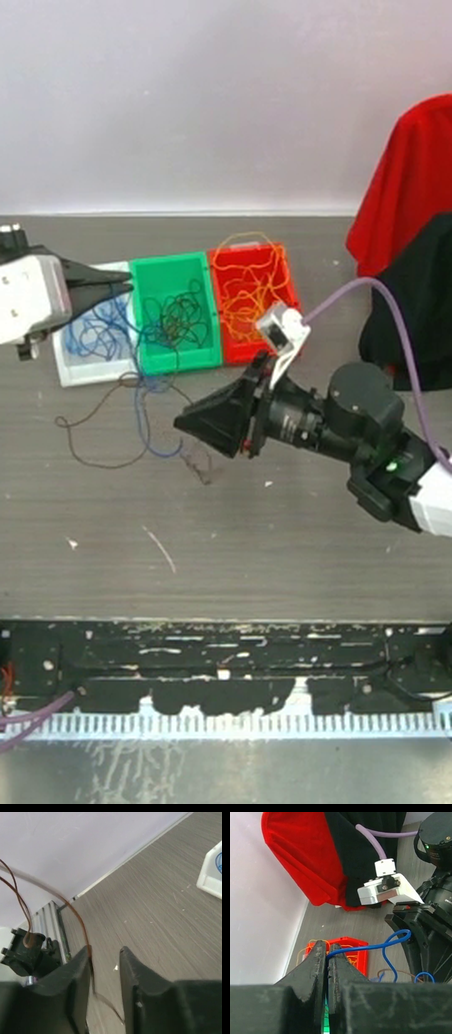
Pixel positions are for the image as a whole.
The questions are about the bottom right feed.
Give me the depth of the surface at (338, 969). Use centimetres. 10 centimetres
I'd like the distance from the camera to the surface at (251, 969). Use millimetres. 754 millimetres
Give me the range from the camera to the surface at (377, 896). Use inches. 12 inches
